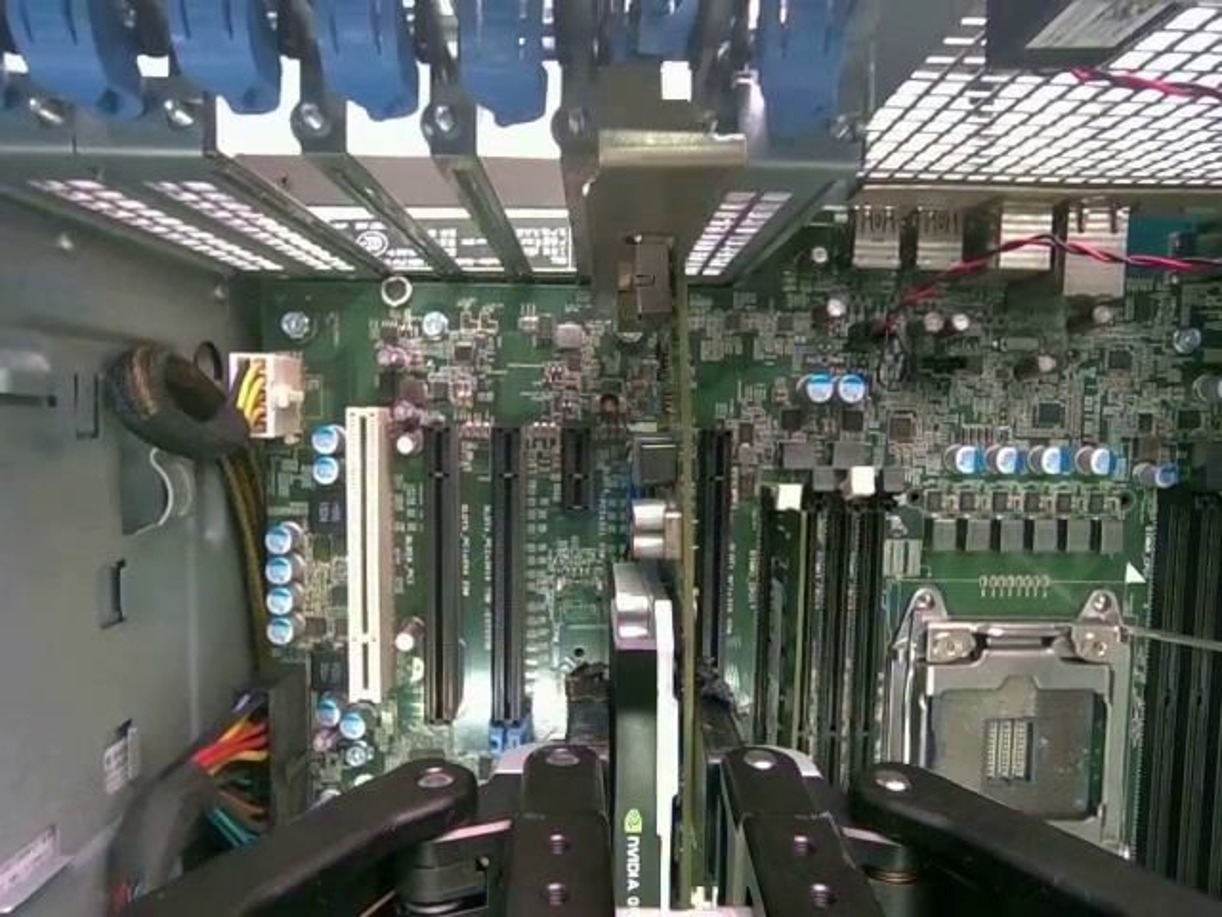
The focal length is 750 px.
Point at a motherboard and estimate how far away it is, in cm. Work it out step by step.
Position in the image: (936, 476)
Edge pixels: (269, 494), (1153, 554)
Size in the image = √((1153 − 269)² + (554 − 494)²) = 886 px
True size ≈ 27.4 cm
Depth = focal length × true size / size in the image = 750 × 27.4 / 886 = 23.2 cm
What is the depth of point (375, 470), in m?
0.216
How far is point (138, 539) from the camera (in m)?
0.179
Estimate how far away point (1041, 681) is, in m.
0.229
